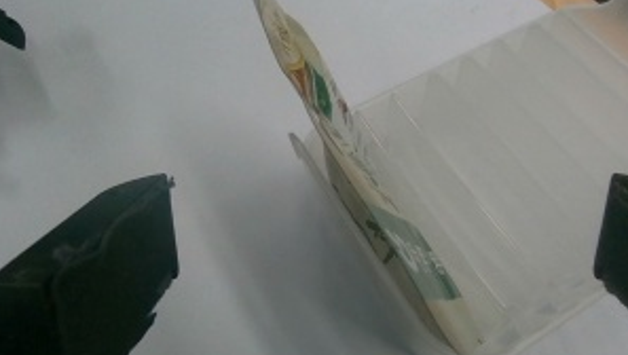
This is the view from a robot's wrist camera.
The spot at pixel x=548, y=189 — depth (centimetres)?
About 26.0cm from the camera.
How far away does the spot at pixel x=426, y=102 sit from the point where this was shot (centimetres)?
I'd say 27.5cm.
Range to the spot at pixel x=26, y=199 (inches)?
11.9in, roughly.
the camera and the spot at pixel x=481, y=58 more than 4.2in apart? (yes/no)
Yes
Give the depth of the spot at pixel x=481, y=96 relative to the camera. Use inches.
It's roughly 10.6in from the lens.
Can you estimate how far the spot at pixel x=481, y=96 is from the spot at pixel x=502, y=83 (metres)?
Estimated: 0.014m.
